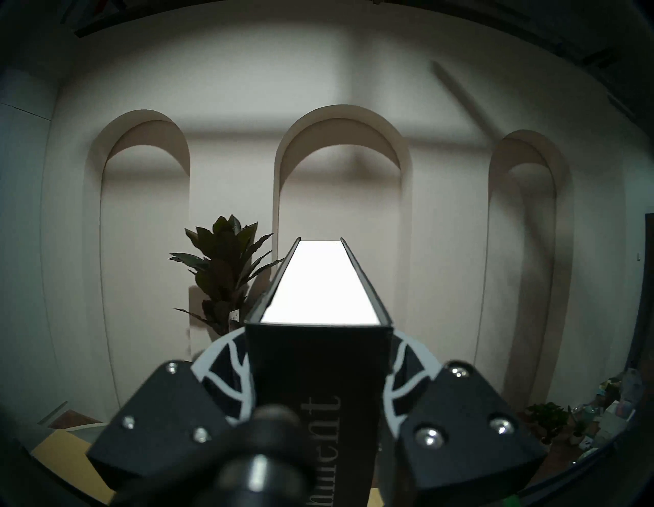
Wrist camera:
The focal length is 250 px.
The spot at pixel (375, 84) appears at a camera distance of 1.36 metres.
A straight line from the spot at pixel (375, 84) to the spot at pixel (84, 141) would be 1.89 metres long.
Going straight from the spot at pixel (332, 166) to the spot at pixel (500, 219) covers 1.23 metres.
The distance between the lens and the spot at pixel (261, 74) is 1.33 metres.
